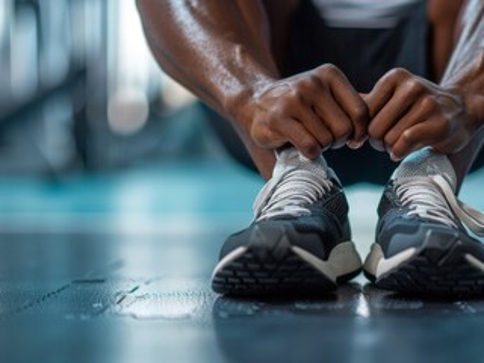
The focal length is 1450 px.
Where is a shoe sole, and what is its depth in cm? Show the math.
Position in the image: (283, 269)
Endpoints: (212, 276), (360, 265)
Size in pixels = √((360 − 212)² + (276 − 265)²) = 148 px
Physical size ≈ 13.2 cm
Distance = focal length × physical size / size in pixels = 1450 × 13.2 / 148 = 129.3 cm
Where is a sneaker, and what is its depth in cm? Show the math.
Position in the image: (292, 235)
Endpoints: (248, 294), (335, 176)
Size in pixels = √((335 − 248)² + (294 − 176)²) = 147 px
Physical size ≈ 13.1 cm
Distance = focal length × physical size / size in pixels = 1450 × 13.1 / 147 = 129.2 cm
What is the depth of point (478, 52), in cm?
145.8
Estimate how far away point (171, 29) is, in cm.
150.0
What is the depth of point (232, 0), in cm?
150.0
